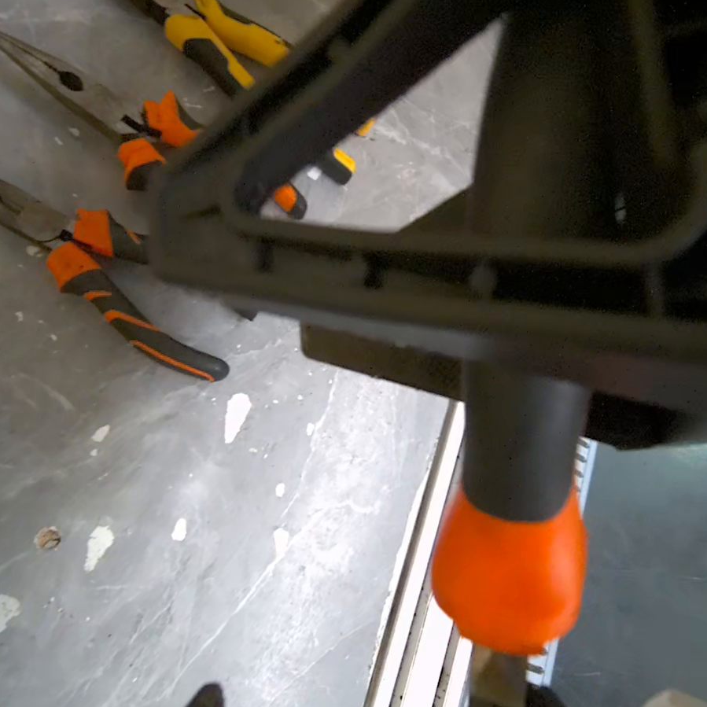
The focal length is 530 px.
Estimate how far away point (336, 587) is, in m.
0.306
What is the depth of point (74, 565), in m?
0.250
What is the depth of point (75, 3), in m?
0.279
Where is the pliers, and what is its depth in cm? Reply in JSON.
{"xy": [88, 233], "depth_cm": 25.5}
